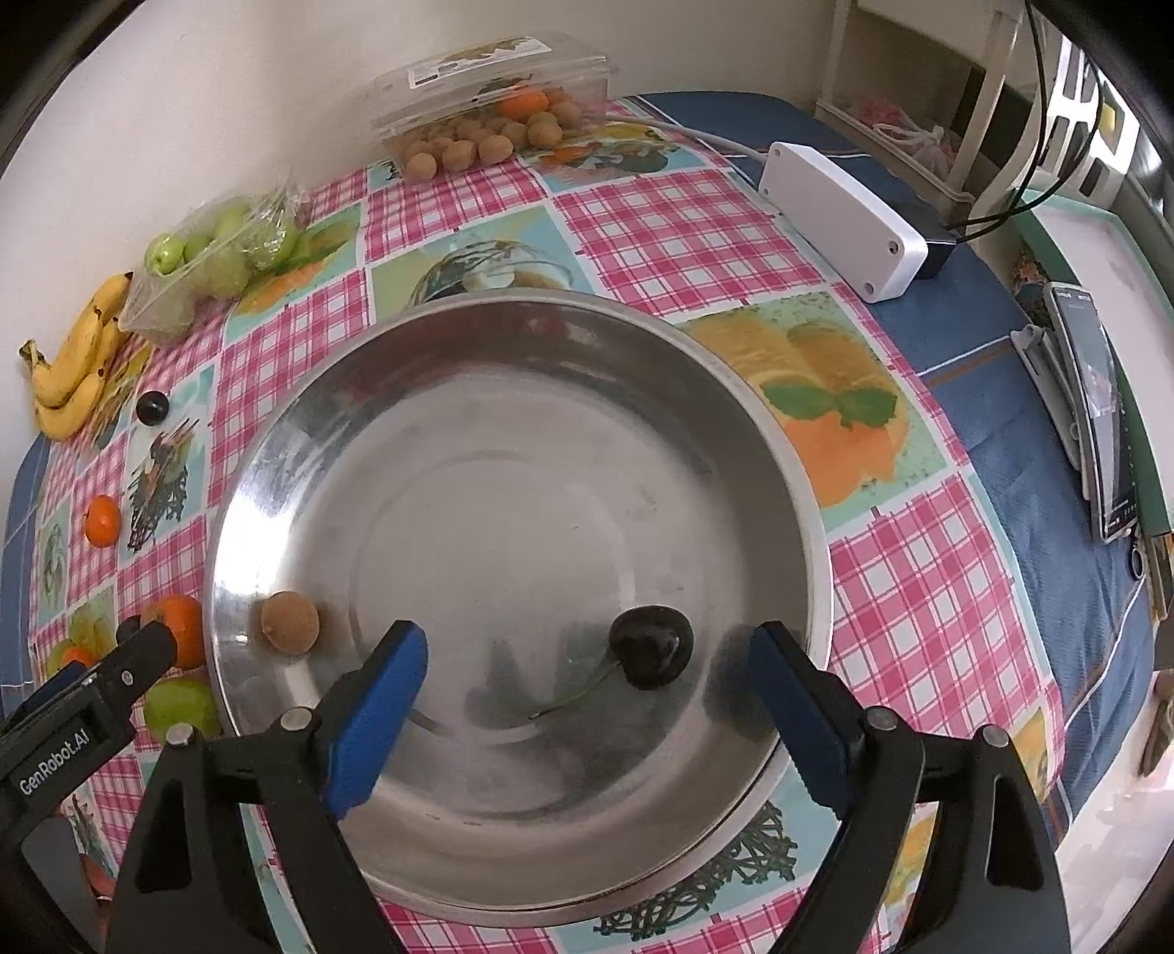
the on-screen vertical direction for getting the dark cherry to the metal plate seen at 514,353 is up
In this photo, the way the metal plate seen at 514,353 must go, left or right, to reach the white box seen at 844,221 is right.
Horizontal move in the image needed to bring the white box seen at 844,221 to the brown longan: left.
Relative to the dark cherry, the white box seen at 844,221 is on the right in the image.
